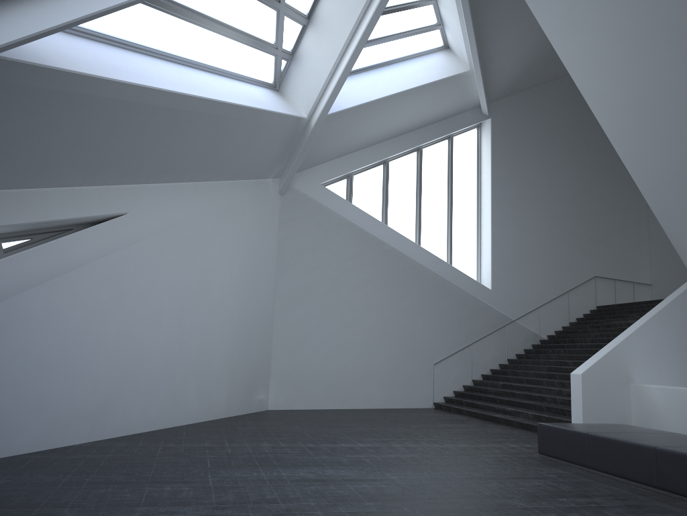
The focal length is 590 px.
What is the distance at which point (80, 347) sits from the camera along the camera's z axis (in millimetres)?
8770

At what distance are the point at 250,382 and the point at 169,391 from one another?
3.34 m

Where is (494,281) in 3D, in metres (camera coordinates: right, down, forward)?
(4.94, 0.78, 19.41)

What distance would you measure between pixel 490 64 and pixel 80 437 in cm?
1501

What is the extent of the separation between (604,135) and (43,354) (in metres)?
21.7

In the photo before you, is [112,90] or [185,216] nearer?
[112,90]

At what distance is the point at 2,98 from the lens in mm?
6779

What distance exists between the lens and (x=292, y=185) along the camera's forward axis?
16.1 meters

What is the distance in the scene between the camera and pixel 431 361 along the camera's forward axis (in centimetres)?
1772

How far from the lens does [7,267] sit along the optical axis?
768 centimetres

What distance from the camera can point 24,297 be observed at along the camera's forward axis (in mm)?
7822

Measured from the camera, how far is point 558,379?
15.4m

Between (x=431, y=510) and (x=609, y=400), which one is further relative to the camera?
(x=609, y=400)

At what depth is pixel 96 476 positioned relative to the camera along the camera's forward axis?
6.60 m

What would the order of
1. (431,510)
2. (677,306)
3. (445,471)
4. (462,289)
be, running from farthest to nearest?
1. (462,289)
2. (677,306)
3. (445,471)
4. (431,510)

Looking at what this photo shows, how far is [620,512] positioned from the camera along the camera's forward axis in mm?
5892

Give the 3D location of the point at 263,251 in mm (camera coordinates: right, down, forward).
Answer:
(-1984, -159, 14851)

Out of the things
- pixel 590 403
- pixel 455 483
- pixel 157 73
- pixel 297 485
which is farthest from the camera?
pixel 590 403

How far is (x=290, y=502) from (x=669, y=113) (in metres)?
9.93

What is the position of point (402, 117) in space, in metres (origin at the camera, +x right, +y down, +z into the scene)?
(1.71, -4.07, 17.29)

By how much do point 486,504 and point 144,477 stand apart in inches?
147

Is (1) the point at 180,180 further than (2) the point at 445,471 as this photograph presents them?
Yes

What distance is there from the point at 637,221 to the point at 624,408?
13.9 metres
